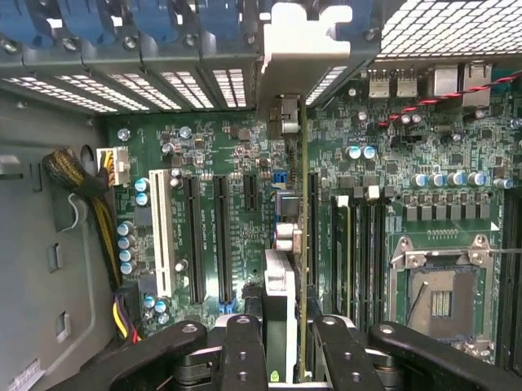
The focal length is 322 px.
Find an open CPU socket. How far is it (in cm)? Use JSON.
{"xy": [441, 297], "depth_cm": 23.3}
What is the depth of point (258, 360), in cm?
8.2
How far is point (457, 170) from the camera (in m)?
0.23
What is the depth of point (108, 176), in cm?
19.1
